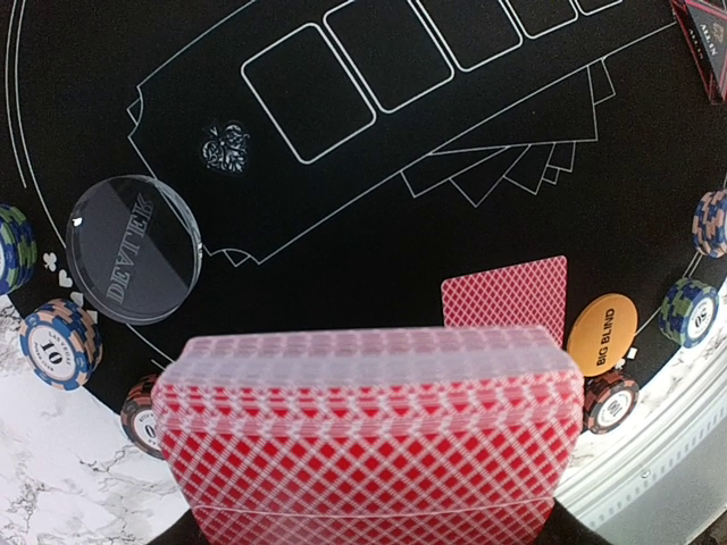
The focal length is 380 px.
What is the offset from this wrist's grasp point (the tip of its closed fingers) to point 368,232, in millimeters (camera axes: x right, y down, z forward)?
(-2, -72, 54)

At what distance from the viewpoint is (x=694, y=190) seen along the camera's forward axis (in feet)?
0.526

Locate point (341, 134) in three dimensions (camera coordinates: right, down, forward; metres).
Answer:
(-0.011, -0.053, 0.133)

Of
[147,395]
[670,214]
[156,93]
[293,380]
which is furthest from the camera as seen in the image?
[670,214]

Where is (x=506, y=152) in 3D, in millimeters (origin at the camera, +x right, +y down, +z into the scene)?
(55, -52, 143)

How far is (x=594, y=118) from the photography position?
14.1 centimetres

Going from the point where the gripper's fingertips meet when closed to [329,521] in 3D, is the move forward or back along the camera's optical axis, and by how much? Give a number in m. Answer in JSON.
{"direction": "back", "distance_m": 0.041}

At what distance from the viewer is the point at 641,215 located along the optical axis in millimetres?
161

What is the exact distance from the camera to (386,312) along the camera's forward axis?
0.523ft

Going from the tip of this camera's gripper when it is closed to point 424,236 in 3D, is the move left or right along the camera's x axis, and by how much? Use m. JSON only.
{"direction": "right", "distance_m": 0.020}

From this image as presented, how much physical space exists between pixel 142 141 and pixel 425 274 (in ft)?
0.411

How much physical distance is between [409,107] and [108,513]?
30.6cm

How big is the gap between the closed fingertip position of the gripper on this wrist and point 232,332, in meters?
0.090

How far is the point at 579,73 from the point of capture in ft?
0.439

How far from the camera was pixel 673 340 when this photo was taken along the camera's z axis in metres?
0.195

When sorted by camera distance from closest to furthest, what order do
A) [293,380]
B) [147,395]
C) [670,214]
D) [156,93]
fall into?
[293,380] < [156,93] < [147,395] < [670,214]

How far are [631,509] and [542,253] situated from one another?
0.326 metres

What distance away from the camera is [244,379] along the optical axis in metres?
0.047

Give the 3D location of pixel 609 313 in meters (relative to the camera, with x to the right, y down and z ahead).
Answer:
(0.125, 0.018, 0.174)

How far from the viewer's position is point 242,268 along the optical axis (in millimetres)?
145

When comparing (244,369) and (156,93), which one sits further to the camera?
(156,93)

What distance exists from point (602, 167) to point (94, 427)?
0.960ft

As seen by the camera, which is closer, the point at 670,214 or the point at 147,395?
the point at 147,395

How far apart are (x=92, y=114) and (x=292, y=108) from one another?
0.272 ft

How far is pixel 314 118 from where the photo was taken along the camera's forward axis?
0.130 meters

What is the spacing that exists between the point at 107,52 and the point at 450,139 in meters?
0.141

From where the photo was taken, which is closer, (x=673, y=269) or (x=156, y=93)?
(x=156, y=93)
